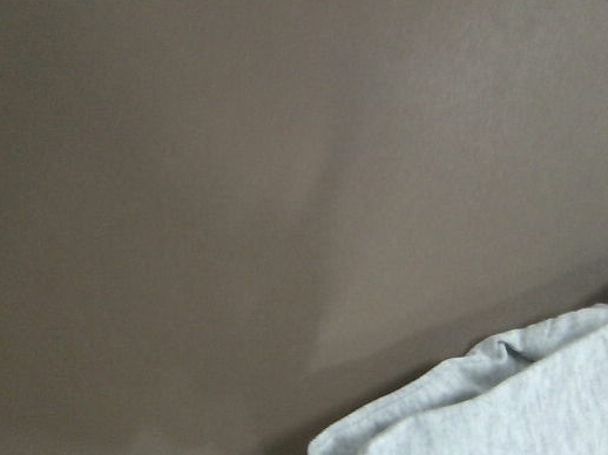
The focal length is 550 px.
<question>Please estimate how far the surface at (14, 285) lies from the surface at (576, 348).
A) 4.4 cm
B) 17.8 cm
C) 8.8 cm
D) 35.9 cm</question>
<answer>B</answer>
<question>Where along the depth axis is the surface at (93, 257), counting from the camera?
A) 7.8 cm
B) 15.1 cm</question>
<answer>B</answer>
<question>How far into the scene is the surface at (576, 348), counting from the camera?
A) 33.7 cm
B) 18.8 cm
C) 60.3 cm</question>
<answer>B</answer>
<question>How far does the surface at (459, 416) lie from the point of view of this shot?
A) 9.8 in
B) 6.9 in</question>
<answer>B</answer>
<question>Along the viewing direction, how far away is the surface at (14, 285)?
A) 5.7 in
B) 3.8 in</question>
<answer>A</answer>
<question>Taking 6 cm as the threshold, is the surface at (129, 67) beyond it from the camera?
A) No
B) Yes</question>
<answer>B</answer>
